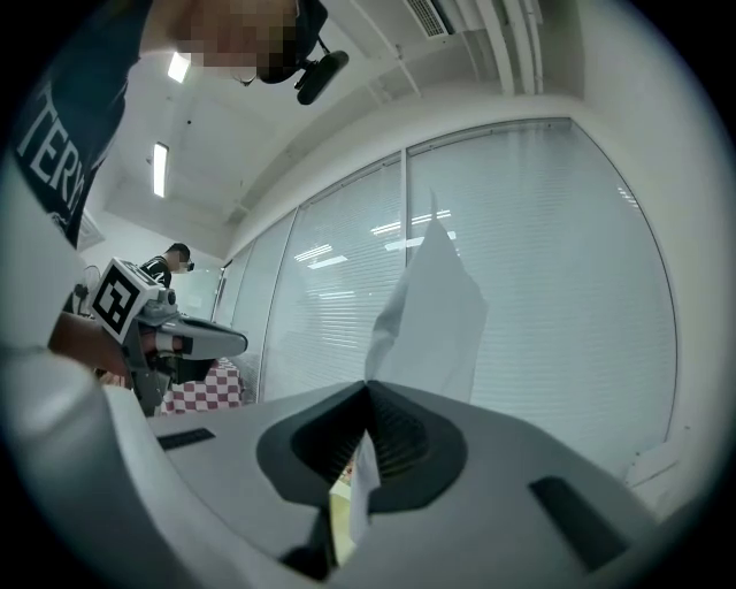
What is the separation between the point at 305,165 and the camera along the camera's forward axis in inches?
70.05

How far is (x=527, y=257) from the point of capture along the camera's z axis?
1.494ft

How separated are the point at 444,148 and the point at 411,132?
350 mm

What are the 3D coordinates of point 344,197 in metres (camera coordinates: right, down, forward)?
(-0.168, -0.661, 1.116)

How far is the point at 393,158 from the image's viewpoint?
3.111 feet

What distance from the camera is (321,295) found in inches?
37.17

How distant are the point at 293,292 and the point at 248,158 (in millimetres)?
2310

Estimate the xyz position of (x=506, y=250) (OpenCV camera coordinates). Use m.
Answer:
(0.478, -0.146, 0.502)

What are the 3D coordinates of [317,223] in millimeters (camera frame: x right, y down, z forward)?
(-368, -500, 1193)

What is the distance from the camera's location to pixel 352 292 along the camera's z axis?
0.825 meters

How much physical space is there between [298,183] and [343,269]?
58.39 inches

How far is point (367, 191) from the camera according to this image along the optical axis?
3.267 ft

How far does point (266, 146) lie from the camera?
1657 mm

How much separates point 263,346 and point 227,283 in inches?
79.40

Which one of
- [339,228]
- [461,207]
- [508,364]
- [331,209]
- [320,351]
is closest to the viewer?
[508,364]

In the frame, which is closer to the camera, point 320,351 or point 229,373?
point 320,351

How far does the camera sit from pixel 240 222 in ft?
9.916

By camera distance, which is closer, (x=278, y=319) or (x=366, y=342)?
(x=366, y=342)

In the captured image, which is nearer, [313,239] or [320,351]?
[320,351]

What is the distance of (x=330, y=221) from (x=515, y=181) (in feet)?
3.450

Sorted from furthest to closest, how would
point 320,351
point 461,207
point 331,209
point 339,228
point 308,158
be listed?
point 308,158 > point 331,209 > point 339,228 > point 320,351 > point 461,207

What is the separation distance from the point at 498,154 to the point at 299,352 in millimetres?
1460

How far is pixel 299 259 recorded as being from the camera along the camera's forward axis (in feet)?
3.886
